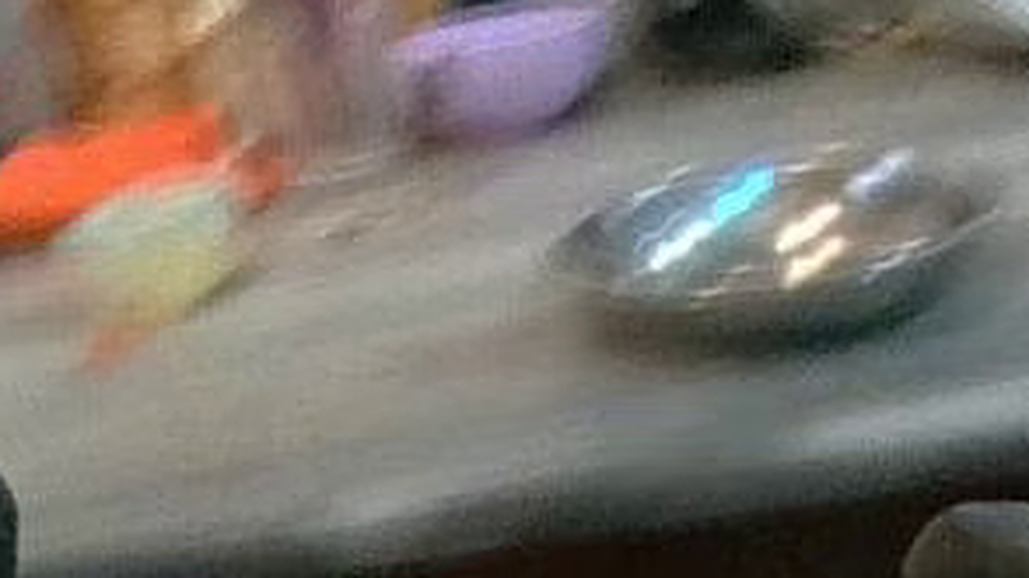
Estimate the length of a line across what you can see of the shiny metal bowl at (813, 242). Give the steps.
Real span ≈ 15.3 cm
Edge pixels: (571, 282), (989, 214)
Apparent span = sqrt((989 - 571)^2 + (282 - 214)^2) = 423 px
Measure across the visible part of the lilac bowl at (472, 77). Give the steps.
Real span ≈ 13.6 cm
Edge pixels: (399, 92), (608, 50)
Apparent span = sqrt((608 - 399)^2 + (92 - 50)^2) = 213 px
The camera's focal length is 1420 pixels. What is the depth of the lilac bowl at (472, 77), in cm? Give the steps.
Distance from the camera = focal length * real span / apparent span = 1420 * 13.6 / 213 = 90.7 cm
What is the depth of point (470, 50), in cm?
90.0
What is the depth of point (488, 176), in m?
0.836
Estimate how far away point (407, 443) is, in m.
0.497
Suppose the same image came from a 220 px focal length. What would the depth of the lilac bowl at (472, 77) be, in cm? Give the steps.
Distance from the camera = focal length * real span / apparent span = 220 * 13.6 / 213 = 14.0 cm
